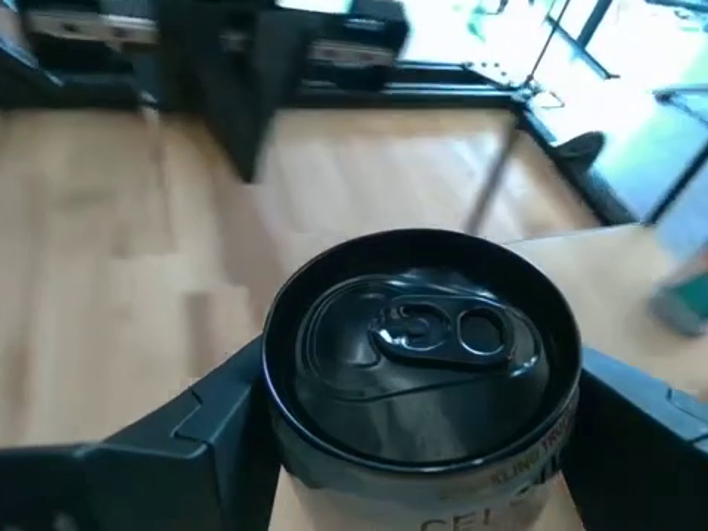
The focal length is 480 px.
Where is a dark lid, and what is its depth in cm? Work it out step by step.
Pixel: (422, 368)
Edges: (295, 366), (547, 366)
Apparent size = 547 - 295 = 252 px
Physical size: about 4.1 cm
Distance from the camera = focal length * physical size / apparent size = 480 * 4.1 / 252 = 7.8 cm
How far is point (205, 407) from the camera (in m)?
0.067
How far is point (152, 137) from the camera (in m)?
0.434
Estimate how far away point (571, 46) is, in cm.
294.0
